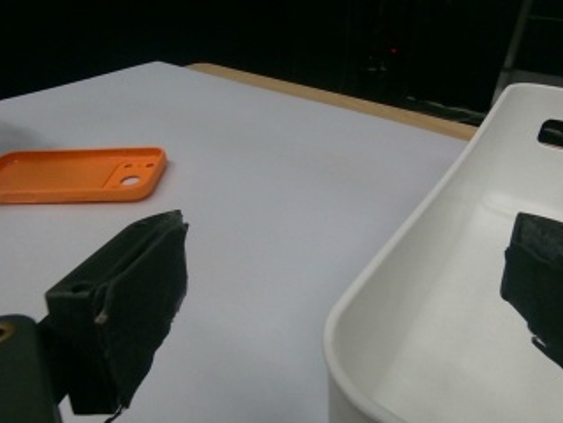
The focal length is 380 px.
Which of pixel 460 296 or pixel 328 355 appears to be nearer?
pixel 328 355

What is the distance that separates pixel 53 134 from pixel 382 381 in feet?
1.38

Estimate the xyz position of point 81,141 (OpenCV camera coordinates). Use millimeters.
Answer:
(-209, -73, 415)

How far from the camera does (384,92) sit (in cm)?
194.1

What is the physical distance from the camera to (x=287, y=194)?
32.3 centimetres

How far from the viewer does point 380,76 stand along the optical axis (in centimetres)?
186.4

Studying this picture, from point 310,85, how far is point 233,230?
144.1cm

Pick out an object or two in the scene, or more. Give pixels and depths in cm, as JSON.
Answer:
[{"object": "white bin", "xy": [461, 291], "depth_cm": 22.7}]

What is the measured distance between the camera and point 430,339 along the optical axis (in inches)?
7.92

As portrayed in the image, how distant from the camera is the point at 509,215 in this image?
0.933 feet

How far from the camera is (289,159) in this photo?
1.223ft

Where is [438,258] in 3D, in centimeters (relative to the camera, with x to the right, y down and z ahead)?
(9.6, 2.8, 22.7)

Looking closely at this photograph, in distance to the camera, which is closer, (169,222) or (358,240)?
(169,222)

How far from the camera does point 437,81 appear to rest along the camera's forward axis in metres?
1.91

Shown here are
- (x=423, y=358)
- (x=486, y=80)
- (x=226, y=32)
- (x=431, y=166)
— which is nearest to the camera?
(x=423, y=358)

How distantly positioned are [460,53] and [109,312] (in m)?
2.10

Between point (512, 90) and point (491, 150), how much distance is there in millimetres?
43

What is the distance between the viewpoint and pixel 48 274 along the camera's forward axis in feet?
0.84
